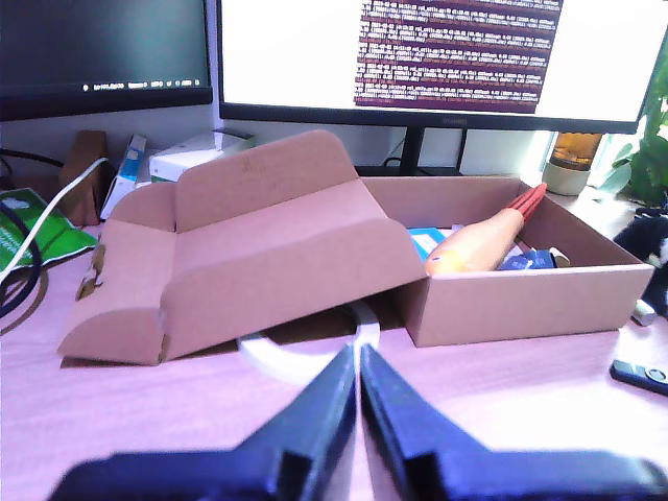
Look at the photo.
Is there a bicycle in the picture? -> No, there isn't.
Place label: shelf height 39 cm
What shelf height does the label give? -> 39 cm
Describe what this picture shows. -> An open cardboard box holding a few items sits on a desk in front of two monitors, with dark gripper fingers in the foreground.
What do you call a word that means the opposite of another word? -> A word with the opposite meaning is called an antonym.
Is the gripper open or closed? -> The gripper looks closed, with its two fingers together.
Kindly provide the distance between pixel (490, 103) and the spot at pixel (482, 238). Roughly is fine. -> Approx. 220mm.
